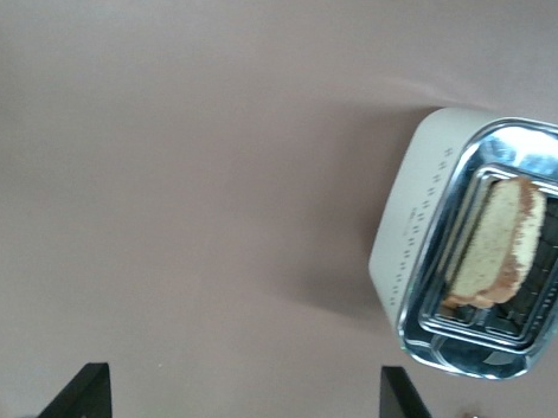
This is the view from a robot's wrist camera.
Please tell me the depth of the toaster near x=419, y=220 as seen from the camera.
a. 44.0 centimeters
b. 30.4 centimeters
a. 44.0 centimeters
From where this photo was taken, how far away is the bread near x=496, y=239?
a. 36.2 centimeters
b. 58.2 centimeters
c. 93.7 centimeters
a. 36.2 centimeters
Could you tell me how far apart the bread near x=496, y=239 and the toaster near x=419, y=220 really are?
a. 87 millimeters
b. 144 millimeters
a. 87 millimeters
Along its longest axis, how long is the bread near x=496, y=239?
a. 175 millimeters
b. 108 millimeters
b. 108 millimeters
